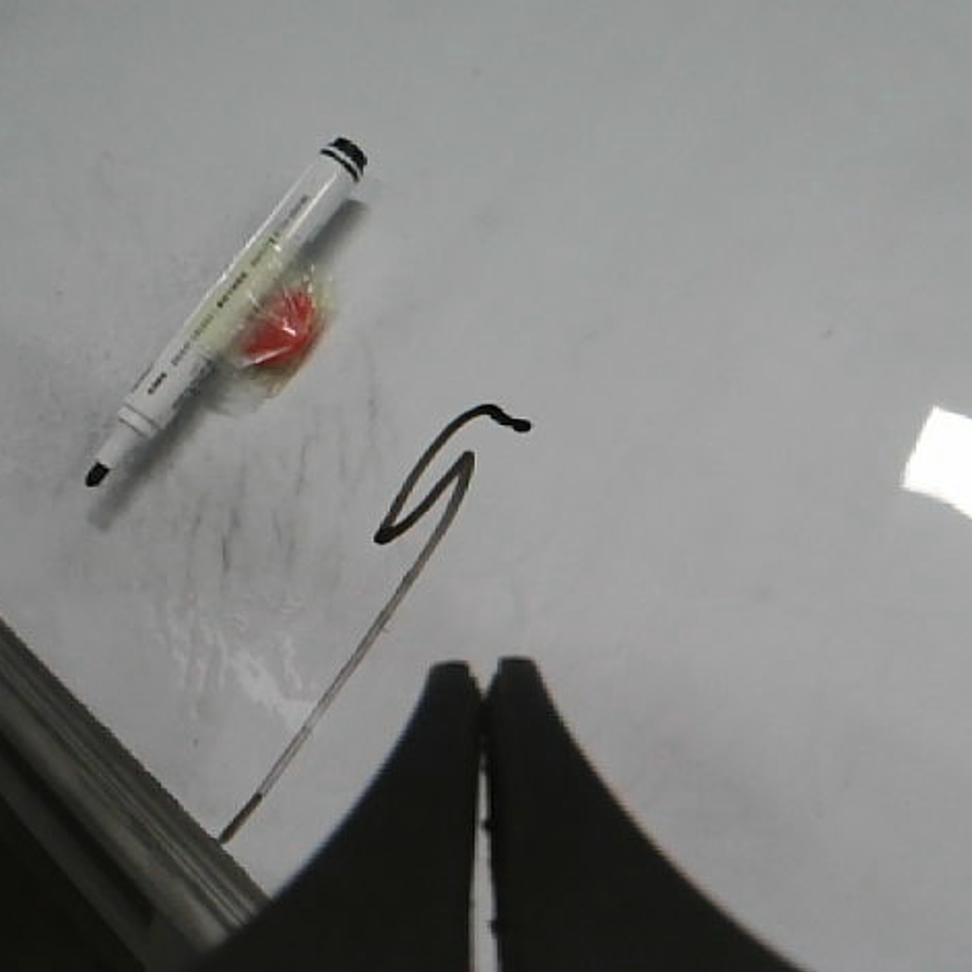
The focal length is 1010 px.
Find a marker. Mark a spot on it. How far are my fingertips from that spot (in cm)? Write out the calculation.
Where the fingertips would meet: at (495, 731), depth ≈ 11.7 cm
Marker: at (322, 188), depth ≈ 35.3 cm
Forward = object depth - fingertip depth = 35.3 - 11.7 = 23.6 cm
Right of the fingertips ≈ -5.9 cm
Down from the fingertips ≈ -12.5 cm
Total distance = √(forward² + right² + down²) = √(23.6² + (-5.9)² + (-12.5)²) = 27.3 cm
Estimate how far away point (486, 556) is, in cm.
28.4
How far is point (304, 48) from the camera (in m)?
0.410
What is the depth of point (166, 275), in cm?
37.8
